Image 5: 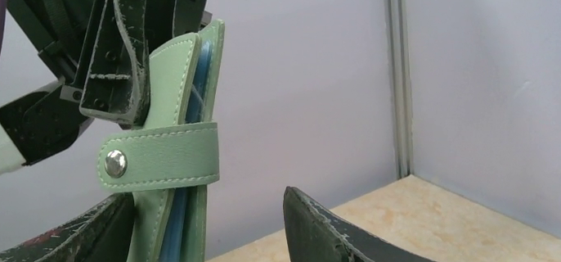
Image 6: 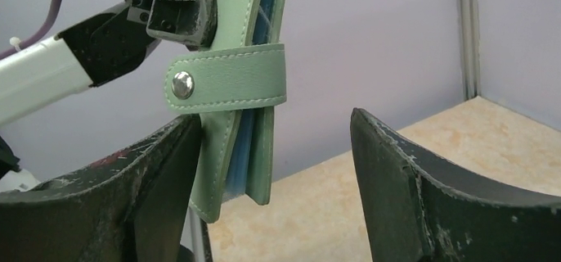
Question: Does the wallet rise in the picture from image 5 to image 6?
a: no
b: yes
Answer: b

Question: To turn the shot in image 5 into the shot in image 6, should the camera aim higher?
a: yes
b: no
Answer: b

